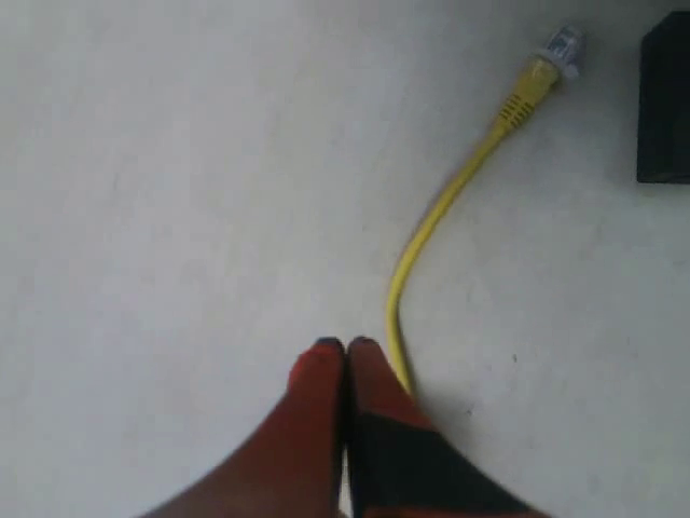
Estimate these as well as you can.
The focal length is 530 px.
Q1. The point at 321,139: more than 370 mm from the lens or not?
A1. no

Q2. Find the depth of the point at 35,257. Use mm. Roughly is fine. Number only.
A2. 214

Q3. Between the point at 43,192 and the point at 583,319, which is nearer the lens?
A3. point at 583,319

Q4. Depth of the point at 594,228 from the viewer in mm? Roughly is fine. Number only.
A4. 188

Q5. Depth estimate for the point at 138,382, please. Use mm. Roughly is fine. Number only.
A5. 205

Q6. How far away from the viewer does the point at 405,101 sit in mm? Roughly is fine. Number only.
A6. 200

